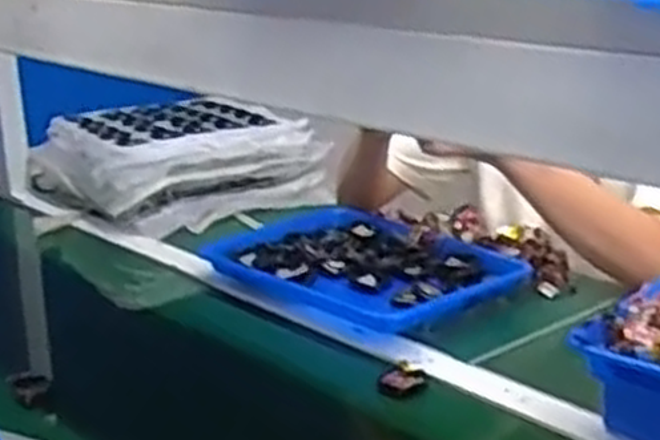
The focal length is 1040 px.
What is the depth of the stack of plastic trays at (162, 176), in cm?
156.4
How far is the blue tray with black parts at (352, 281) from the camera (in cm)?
122.2
